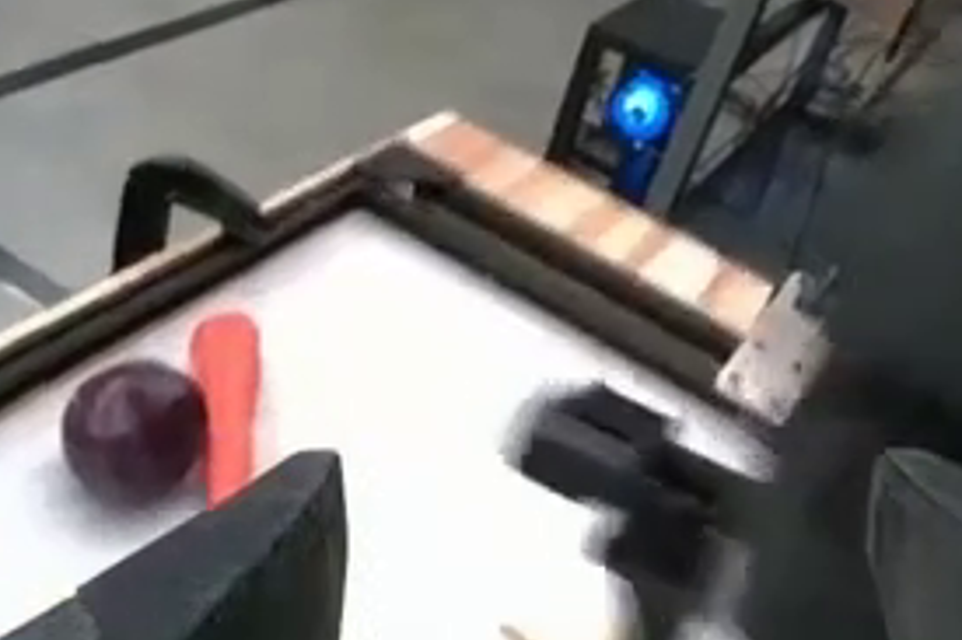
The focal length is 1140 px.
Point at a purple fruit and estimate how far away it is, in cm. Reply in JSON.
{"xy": [131, 424], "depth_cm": 51.8}
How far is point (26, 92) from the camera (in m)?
2.427
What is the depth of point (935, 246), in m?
0.198
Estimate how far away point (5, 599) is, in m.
0.483
